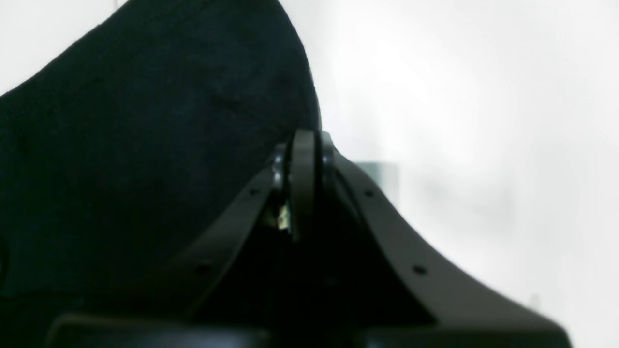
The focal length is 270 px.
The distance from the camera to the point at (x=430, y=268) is 5.7 cm.
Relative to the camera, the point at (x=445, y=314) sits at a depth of 4.6 cm.
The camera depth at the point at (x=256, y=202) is 8.2 cm.
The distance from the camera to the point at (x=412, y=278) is 5.5 cm.
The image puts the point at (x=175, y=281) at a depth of 5.4 cm.
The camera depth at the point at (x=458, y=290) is 5.2 cm.
